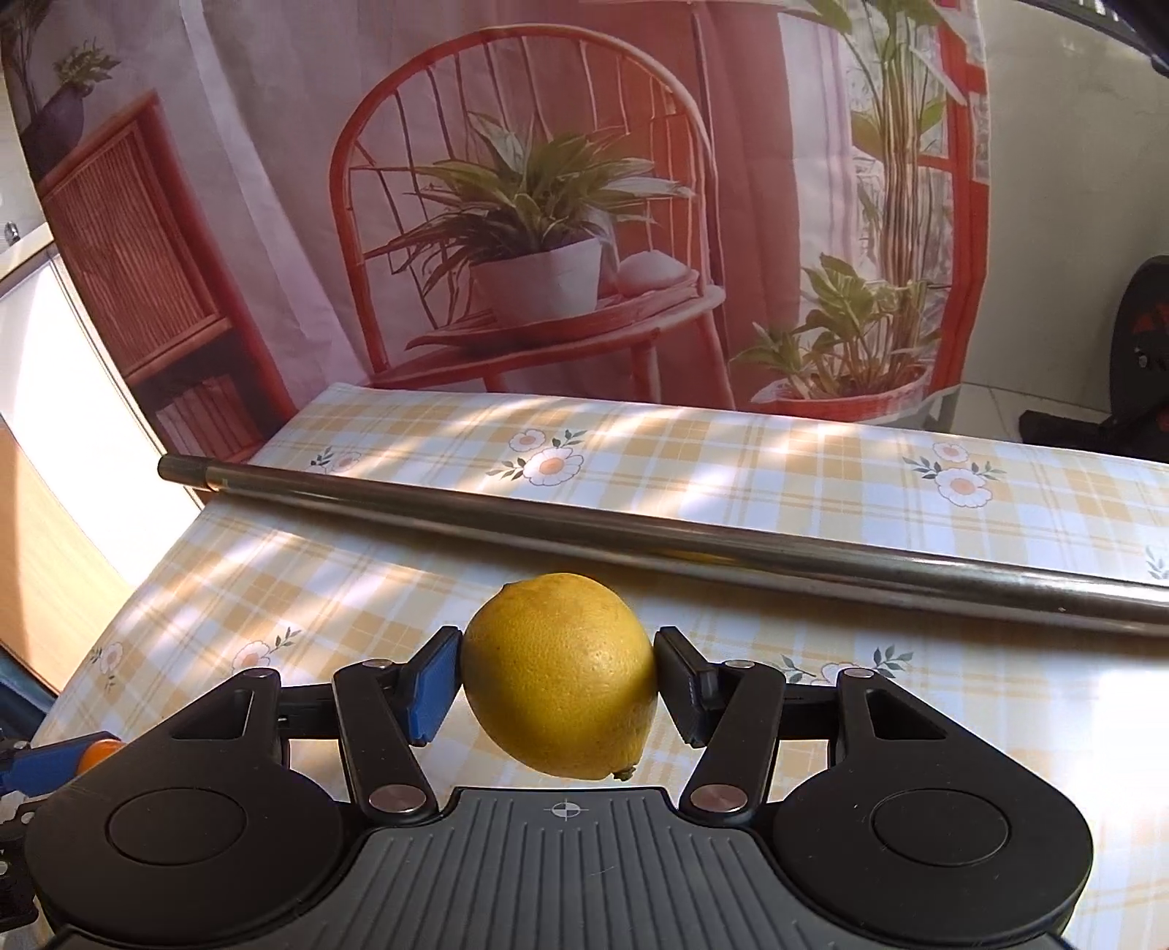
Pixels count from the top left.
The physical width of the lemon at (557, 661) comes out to 4.5 cm.
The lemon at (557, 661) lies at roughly 11.4 cm from the camera.
